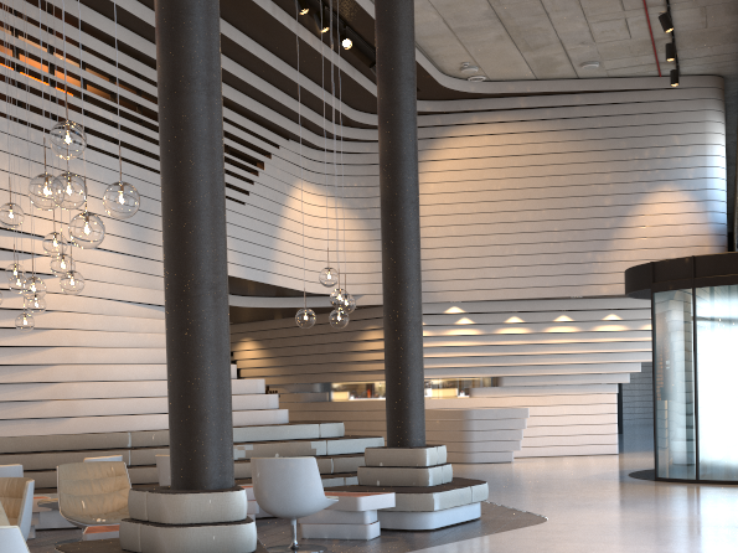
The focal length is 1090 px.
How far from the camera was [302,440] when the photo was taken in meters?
11.9

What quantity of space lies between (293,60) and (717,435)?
739cm

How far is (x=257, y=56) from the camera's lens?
14.5 metres

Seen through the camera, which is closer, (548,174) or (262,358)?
(548,174)

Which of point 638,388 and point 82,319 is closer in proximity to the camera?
point 82,319

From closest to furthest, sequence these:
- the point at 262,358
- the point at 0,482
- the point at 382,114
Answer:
the point at 0,482, the point at 382,114, the point at 262,358

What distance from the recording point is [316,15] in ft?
46.1

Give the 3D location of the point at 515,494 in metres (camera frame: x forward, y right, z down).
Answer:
(12.68, 1.71, 2.53)

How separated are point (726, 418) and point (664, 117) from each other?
6.59 metres

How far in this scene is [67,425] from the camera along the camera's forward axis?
1091cm

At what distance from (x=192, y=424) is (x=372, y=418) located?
539 inches

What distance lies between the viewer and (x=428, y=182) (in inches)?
734

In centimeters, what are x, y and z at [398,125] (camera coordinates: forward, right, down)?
(1061, 27, -140)

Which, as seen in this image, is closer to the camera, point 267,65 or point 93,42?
point 93,42

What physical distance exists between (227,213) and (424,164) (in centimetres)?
473

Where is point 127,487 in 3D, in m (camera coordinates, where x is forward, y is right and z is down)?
(8.31, -1.88, 1.64)

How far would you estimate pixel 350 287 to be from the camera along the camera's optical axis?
18434 millimetres

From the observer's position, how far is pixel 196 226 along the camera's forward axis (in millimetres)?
6265

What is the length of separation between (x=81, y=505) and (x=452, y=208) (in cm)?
1134

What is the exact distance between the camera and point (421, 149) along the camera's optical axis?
18633 millimetres

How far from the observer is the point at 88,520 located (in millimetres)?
7670

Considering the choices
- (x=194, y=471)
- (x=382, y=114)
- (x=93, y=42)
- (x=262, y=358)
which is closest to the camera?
(x=194, y=471)

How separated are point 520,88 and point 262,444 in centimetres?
886
